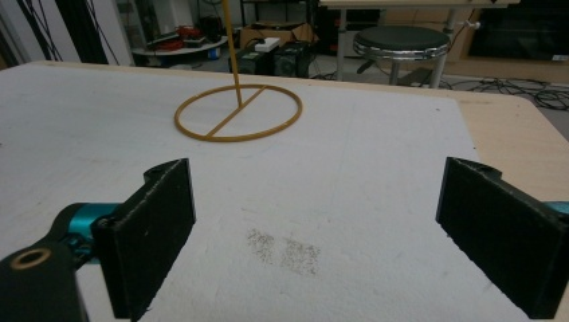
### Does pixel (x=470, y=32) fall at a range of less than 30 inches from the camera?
Nope

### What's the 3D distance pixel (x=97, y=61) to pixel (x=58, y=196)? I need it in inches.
~46.4 inches

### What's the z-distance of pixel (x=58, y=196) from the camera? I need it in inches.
~9.6 inches

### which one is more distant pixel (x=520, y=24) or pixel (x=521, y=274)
Pixel (x=520, y=24)

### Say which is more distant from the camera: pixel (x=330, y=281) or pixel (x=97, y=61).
Pixel (x=97, y=61)

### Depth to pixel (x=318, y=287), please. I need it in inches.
~6.6 inches

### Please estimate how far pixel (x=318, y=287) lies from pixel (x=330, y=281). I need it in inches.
~0.3 inches

